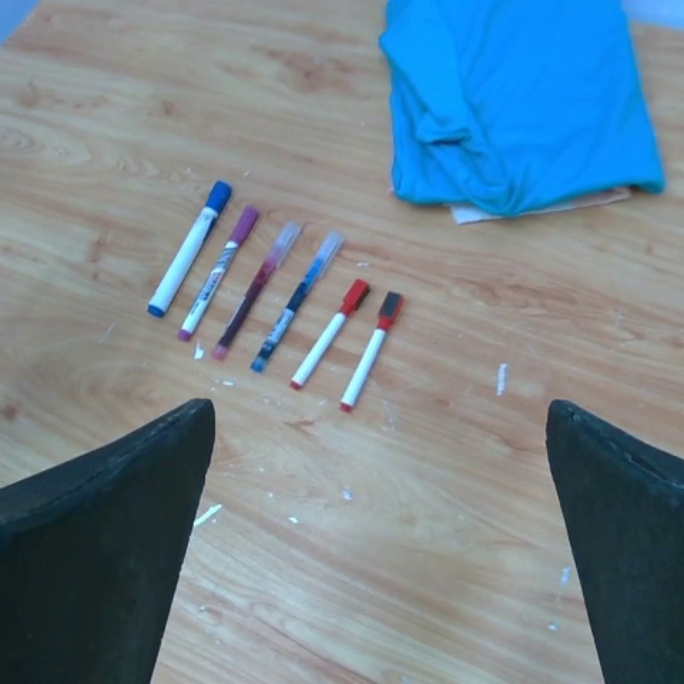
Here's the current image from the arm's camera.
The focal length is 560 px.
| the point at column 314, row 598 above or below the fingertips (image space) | below |
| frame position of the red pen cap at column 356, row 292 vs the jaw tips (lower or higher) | higher |
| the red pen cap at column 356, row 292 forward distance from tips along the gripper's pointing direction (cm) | 24.5 |
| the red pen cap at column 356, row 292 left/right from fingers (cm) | 1.6 to the left |
